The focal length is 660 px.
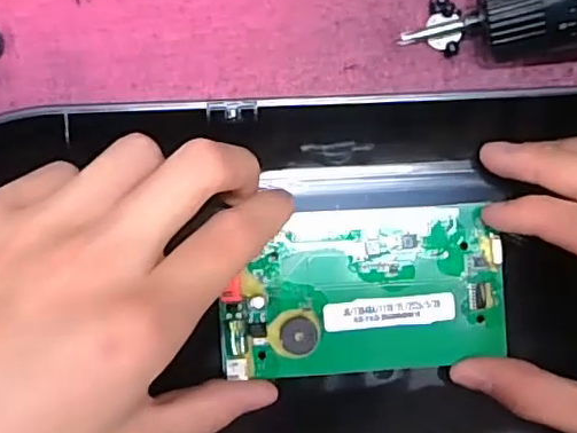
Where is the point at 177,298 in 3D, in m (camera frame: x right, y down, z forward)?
(-0.032, 0.024, 0.189)

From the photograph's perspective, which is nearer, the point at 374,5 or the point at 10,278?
the point at 10,278

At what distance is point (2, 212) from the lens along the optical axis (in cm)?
19.8

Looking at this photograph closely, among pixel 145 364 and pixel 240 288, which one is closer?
pixel 145 364

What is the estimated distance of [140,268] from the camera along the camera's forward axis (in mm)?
184

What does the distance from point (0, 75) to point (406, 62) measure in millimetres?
154

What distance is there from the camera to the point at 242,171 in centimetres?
21.7

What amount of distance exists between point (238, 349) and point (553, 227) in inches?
4.62

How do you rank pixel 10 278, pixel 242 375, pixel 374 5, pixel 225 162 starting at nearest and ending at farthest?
1. pixel 10 278
2. pixel 225 162
3. pixel 242 375
4. pixel 374 5

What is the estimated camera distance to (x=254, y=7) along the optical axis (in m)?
0.26

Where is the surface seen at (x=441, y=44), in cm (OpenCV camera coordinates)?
(6.0, -6.7, 26.3)

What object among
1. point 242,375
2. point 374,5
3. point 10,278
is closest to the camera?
point 10,278

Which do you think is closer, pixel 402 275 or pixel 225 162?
pixel 225 162

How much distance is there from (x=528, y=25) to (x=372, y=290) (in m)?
0.11

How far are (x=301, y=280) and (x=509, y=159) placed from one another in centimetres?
8.8

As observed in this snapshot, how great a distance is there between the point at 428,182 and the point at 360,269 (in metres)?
0.04

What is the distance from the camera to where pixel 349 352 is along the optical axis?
0.25m

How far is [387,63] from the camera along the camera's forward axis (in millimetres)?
261

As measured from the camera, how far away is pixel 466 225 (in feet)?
0.82

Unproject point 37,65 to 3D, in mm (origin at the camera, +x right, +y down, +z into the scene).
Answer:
(-94, -56, 251)

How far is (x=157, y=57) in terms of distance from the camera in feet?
0.83

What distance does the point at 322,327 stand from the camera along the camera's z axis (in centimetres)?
24.3
